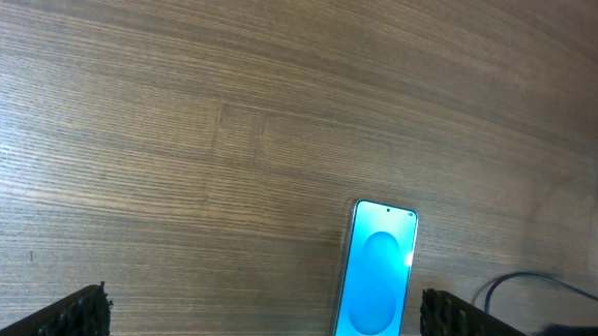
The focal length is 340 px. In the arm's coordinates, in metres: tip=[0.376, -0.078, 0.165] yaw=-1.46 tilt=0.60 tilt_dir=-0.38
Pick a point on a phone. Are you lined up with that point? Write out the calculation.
Phone: pixel (385, 223)
Going straight down, the gripper lands at: (200, 242)
Error right in the picture ≈ 0.168 m
Error up in the picture ≈ 0.015 m
Picture right, in the arm's axes = (cos(yaw), sin(yaw)) = (cos(-1.46), sin(-1.46)) = (0.111, -0.994)
Picture up, in the arm's axes = (-sin(yaw), cos(yaw)) = (0.994, 0.111)
Move = error right · picture right + error up · picture up = 0.168 · (0.111, -0.994) + 0.015 · (0.994, 0.111) = (0.034, -0.165) m
Target = tip + move = (0.376, -0.078) + (0.034, -0.165) = (0.410, -0.243) m
Distance to move = √(0.034² + (-0.165)²) = 0.168 m
Lined up (within 0.02 m)? 0.168 ≥ 0.02, so no
